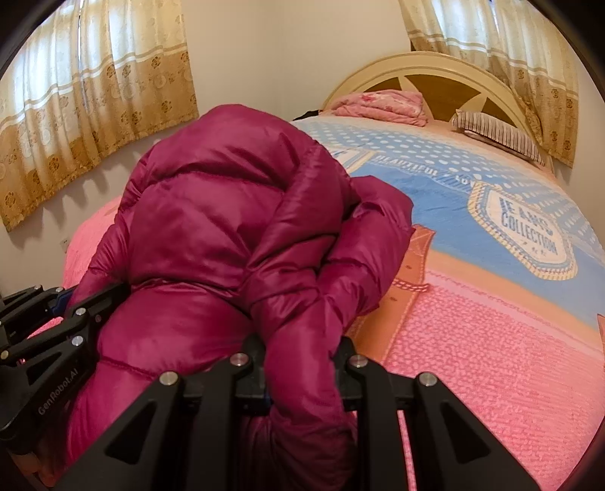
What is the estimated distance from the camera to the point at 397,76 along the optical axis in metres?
1.147

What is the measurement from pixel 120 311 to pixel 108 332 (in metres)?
0.016

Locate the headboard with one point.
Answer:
[445,71]

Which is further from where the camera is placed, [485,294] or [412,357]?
[485,294]

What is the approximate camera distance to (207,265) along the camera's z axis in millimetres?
104

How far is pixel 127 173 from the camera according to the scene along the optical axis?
3.617 feet

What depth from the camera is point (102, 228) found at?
403mm

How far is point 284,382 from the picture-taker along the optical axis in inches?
2.54

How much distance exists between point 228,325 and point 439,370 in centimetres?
18.1

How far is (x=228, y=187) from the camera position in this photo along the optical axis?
0.377 ft

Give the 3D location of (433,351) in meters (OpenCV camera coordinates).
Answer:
(0.126, 0.086, 0.173)

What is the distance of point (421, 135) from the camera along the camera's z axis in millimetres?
792

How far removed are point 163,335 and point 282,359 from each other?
0.053m

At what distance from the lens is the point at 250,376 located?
70 mm

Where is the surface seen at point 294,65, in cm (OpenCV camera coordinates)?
(-1.5, -174.8, 155.4)

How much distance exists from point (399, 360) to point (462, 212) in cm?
31.9

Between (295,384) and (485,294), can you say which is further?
(485,294)

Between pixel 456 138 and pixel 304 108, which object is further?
pixel 304 108
